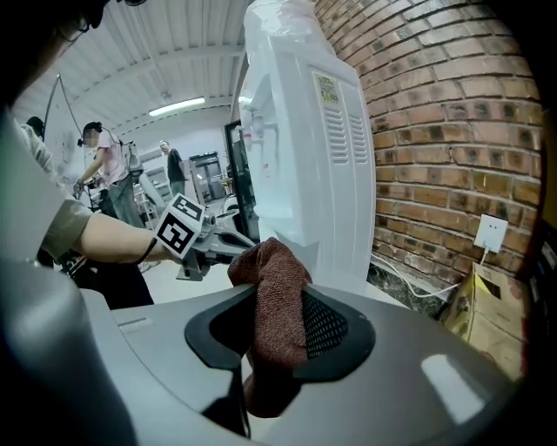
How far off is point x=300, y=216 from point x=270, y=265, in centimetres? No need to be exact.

about 14 cm

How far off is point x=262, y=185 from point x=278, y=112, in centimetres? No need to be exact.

about 26 cm

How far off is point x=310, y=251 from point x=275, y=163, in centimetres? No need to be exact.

about 23 cm

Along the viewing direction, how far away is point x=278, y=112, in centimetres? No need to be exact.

about 19 cm

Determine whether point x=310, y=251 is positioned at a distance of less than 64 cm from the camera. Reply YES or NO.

YES

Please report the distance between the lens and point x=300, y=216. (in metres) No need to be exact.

about 0.23 m

